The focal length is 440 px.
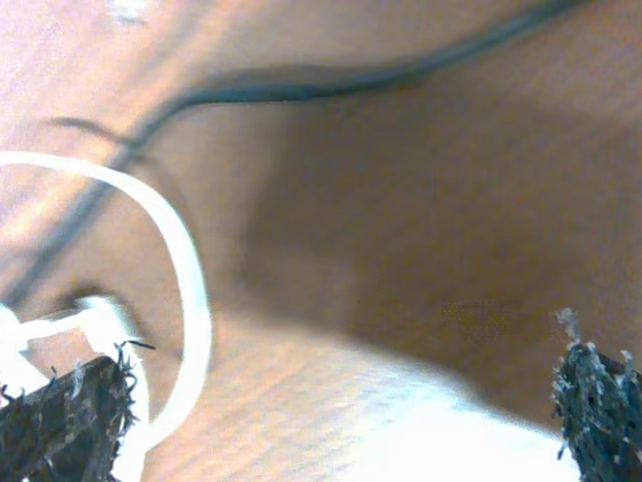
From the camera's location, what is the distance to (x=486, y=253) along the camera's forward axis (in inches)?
4.51

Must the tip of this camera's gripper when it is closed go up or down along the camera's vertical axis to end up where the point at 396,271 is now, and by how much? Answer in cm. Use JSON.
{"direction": "up", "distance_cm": 2.6}

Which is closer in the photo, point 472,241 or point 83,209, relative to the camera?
point 472,241

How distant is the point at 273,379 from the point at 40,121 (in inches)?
5.83

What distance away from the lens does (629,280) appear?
0.102 m

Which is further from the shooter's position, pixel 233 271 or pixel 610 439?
pixel 233 271

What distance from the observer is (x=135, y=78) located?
0.164 metres

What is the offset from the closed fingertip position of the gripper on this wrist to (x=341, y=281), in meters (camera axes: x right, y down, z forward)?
(0.004, -0.022, 0.036)

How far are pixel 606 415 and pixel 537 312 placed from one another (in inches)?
1.39

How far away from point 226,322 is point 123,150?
7.8cm

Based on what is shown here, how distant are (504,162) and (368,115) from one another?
4.1 cm

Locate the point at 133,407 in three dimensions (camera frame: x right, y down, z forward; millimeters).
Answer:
(-72, 64, 167)

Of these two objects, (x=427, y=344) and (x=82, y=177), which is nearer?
(x=427, y=344)

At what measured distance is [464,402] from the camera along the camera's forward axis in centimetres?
11.7

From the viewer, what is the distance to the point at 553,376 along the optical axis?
10.8cm

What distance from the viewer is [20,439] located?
0.066 metres

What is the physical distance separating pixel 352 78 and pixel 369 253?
0.173 ft

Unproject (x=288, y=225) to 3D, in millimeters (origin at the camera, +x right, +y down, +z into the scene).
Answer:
(-10, -5, 139)

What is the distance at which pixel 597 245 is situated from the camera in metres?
0.104

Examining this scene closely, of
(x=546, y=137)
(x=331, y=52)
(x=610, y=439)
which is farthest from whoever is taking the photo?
(x=331, y=52)

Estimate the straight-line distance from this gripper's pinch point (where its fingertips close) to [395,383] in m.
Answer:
0.036

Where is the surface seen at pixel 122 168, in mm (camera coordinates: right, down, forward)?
(-76, -28, 167)

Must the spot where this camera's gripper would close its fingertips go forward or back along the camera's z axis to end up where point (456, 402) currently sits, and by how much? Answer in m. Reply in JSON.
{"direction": "forward", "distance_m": 0.023}

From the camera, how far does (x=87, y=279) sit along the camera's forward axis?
175 millimetres

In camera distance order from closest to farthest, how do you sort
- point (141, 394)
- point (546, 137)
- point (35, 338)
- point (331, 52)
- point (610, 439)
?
point (610, 439)
point (546, 137)
point (331, 52)
point (141, 394)
point (35, 338)

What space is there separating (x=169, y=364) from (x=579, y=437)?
129mm

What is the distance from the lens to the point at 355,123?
129mm
